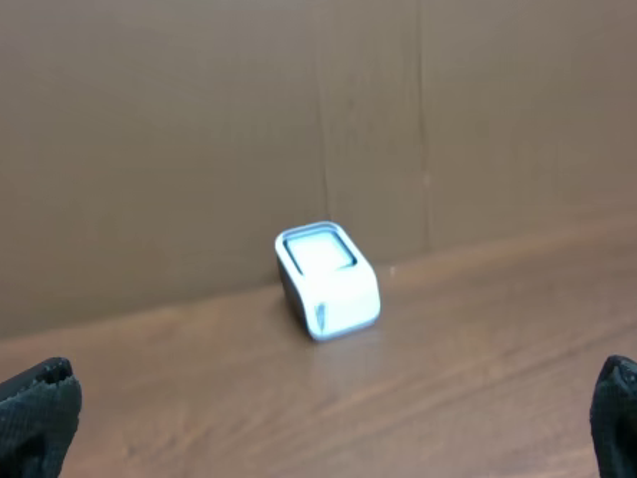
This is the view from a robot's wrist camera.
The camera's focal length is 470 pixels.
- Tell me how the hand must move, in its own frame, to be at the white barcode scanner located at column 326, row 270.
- right 2 centimetres, down 21 centimetres, forward 38 centimetres
